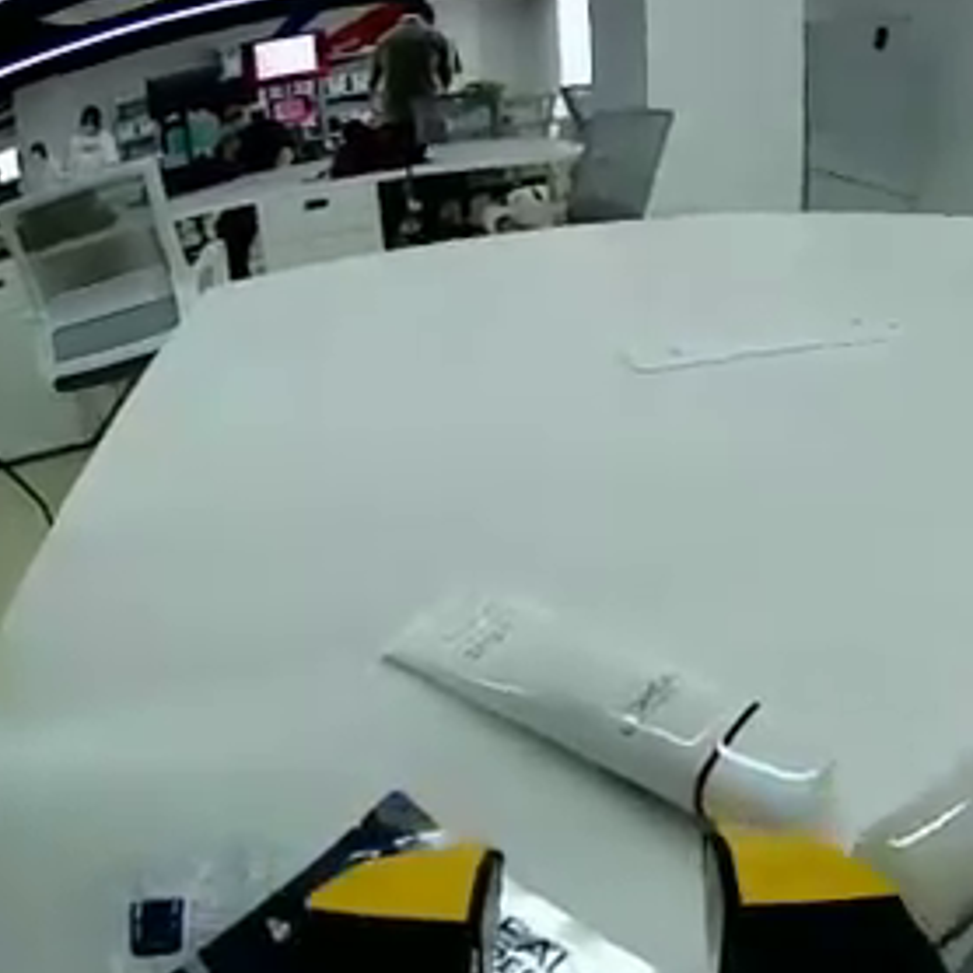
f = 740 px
What does the white tube @ (715, 754) measure across, in millimeters?
=> Approx. 39 mm.
depth of the white tube @ (715, 754)
Measure in millimeters.
=> Approx. 225 mm.
